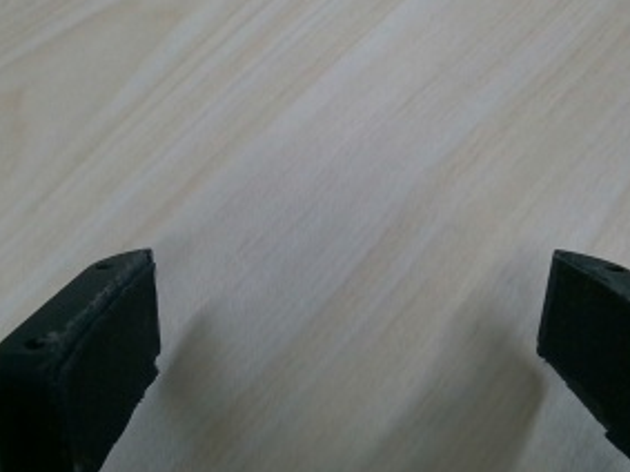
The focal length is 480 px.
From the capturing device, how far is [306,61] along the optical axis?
14.1cm

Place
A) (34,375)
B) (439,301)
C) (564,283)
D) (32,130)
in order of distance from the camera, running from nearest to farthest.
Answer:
(34,375) < (564,283) < (439,301) < (32,130)

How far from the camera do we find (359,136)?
13.0 centimetres

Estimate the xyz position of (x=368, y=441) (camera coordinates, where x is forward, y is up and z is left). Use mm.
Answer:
(100, -43, -11)

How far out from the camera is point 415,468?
97 mm

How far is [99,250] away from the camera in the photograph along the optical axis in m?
0.12

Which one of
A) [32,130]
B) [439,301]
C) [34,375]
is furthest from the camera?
[32,130]

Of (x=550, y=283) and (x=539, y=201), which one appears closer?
(x=550, y=283)

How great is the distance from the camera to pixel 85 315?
2.70 inches

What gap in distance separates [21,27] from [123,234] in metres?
0.08

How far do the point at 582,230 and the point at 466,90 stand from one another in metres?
0.05

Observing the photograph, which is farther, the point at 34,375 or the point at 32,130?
the point at 32,130

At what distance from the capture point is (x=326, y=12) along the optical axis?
14.8 cm

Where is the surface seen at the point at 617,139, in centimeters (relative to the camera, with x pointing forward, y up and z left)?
(12.8, 2.5, -7.9)

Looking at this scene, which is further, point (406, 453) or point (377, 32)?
point (377, 32)

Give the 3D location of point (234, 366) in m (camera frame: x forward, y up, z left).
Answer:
(0.106, -0.029, 0.018)

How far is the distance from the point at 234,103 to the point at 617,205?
0.337 ft

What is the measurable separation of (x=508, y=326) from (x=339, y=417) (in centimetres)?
4.3

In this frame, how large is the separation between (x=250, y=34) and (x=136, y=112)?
0.04m

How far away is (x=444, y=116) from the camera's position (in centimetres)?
13.2

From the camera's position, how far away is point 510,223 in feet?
0.39

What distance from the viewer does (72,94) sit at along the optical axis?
13.8cm

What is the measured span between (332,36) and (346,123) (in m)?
0.03
